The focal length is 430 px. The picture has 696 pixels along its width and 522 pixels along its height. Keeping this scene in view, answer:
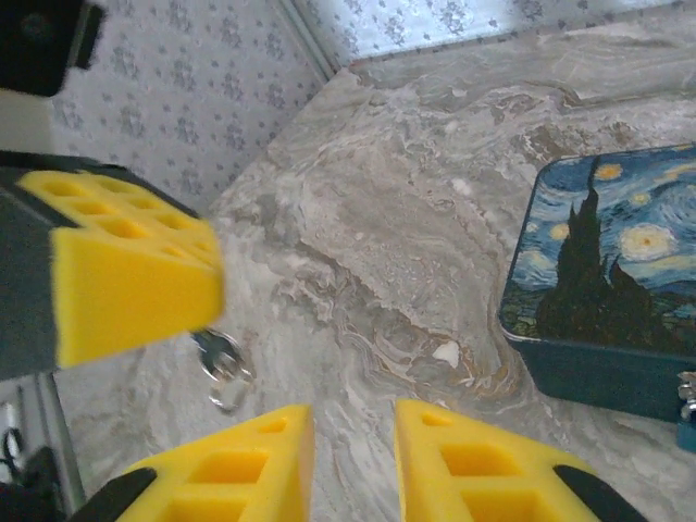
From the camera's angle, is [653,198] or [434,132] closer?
[653,198]

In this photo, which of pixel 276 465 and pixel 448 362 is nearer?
pixel 276 465

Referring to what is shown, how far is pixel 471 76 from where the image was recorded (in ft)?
1.759

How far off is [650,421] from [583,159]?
150 millimetres

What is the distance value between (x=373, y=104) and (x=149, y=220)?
1.849ft

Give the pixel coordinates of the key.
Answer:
(223, 364)

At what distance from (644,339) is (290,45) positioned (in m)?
0.802

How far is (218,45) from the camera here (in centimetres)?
71.8

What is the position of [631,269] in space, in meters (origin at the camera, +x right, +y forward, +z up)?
(0.133, 0.198, -0.004)

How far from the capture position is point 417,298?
13.94 inches

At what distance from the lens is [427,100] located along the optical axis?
556 millimetres

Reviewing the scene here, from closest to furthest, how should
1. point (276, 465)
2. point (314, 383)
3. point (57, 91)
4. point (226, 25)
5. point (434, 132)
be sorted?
point (276, 465) < point (57, 91) < point (314, 383) < point (434, 132) < point (226, 25)

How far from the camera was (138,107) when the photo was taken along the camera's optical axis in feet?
2.181

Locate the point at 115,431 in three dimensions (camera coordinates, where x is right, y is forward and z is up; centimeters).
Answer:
(-25.1, 45.1, -18.2)

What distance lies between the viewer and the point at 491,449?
7.1 cm

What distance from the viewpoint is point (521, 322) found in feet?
0.690

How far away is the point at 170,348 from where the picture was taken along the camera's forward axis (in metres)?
0.498

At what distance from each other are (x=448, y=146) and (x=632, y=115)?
0.171 metres
